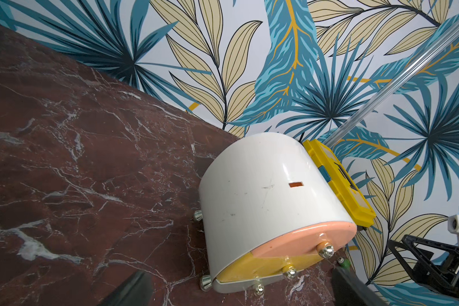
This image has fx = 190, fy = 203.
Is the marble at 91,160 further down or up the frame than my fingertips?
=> Up.
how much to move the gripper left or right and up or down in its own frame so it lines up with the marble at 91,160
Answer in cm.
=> 28.2 centimetres left / 6.1 centimetres down.
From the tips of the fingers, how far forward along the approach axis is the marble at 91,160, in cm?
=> 26.5 centimetres.
